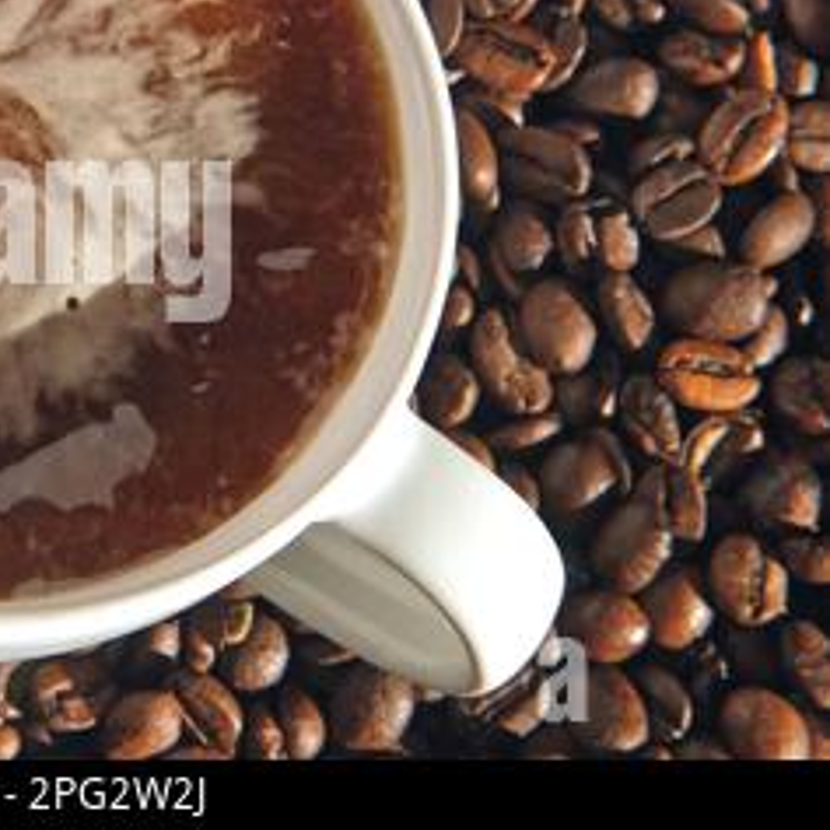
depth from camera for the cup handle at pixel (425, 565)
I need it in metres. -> ~0.286 m
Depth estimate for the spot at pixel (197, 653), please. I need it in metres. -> ~0.347 m
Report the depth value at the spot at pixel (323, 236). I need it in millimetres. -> ~298 mm
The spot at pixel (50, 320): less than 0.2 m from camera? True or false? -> false
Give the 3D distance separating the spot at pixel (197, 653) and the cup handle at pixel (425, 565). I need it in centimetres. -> ~6.5 cm
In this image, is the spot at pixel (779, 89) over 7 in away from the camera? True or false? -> true
